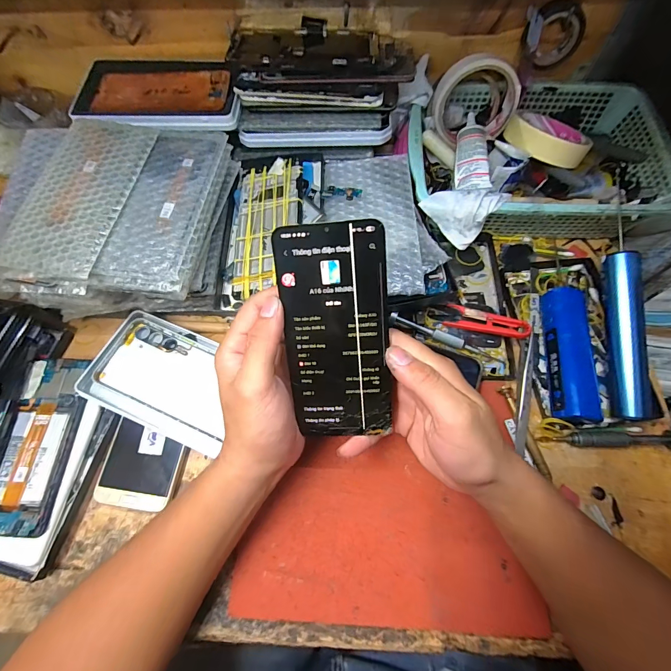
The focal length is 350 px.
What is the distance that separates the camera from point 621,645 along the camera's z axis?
0.223 meters

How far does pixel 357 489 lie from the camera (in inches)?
12.68

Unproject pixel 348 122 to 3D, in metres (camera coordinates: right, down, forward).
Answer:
(0.014, -0.234, 0.389)

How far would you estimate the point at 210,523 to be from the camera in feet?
0.808

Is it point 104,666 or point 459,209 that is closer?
point 104,666

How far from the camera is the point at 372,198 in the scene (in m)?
0.372

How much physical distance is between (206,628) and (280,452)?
0.579 feet

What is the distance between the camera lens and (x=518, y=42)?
37.7 cm

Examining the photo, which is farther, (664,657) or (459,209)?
(459,209)

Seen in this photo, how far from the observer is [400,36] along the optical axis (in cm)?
38.3

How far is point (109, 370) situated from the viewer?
35.6cm

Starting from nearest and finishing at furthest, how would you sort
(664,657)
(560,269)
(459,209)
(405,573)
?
(664,657) → (405,573) → (459,209) → (560,269)

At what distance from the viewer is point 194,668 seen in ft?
1.158

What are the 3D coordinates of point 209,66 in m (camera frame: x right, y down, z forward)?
(-0.142, -0.305, 0.402)

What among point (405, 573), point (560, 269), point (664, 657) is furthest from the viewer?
point (560, 269)

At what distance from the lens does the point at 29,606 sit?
0.977ft

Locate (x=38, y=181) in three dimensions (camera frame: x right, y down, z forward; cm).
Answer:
(-26.8, -13.9, 32.0)

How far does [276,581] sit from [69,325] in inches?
13.64

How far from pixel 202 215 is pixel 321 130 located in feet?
0.575

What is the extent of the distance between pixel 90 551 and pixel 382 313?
1.076 feet

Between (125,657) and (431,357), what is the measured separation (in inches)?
11.07

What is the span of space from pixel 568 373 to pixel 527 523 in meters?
0.150

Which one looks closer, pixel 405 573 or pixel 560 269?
pixel 405 573
